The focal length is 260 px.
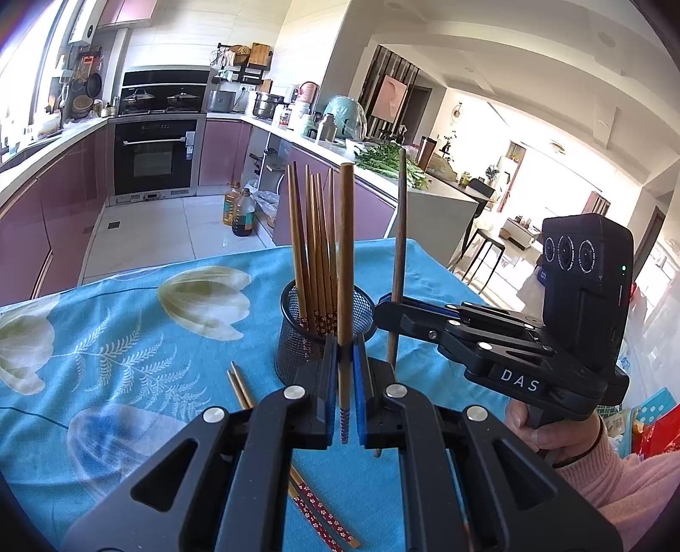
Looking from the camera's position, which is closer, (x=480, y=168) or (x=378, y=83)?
(x=378, y=83)

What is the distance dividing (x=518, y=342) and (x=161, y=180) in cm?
245.0

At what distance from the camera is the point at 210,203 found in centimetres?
200.9

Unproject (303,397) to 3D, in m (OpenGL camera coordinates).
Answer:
(-0.012, -0.039, -0.075)

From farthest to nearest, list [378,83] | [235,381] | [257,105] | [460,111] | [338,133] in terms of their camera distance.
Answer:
[460,111] → [378,83] → [257,105] → [338,133] → [235,381]

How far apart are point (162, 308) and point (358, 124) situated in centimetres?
169.0

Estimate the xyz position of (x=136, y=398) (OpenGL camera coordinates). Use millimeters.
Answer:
(-198, -118, -170)

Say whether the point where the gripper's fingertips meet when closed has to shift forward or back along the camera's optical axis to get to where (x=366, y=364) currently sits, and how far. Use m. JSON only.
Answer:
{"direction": "back", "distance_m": 0.037}

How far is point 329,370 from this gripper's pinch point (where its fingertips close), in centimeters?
4.1

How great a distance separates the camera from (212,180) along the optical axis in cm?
205.4

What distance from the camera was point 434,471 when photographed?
0.149ft

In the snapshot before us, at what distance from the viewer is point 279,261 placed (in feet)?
1.294

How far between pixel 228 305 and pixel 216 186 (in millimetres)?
2231

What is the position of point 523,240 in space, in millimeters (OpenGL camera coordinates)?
(3166, 608, -3782)

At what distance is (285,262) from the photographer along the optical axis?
0.399 meters

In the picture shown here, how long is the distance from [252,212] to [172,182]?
0.912 metres

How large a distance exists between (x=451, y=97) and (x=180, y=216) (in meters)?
4.503

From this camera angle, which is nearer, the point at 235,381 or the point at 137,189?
the point at 235,381

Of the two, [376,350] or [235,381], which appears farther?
[376,350]

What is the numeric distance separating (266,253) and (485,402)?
0.394 m

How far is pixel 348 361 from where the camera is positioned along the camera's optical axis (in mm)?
113

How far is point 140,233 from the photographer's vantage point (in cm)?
141.0

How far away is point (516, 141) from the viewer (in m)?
4.504

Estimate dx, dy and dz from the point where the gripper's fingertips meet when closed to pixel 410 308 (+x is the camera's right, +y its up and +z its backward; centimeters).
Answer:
(4.0, 1.5, -1.9)

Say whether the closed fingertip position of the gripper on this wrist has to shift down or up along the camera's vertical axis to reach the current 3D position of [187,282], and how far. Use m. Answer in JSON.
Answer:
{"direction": "up", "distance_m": 0.025}

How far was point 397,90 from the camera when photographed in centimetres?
300.9

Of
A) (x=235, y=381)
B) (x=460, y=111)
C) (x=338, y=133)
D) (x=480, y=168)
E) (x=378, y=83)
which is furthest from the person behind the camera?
(x=480, y=168)
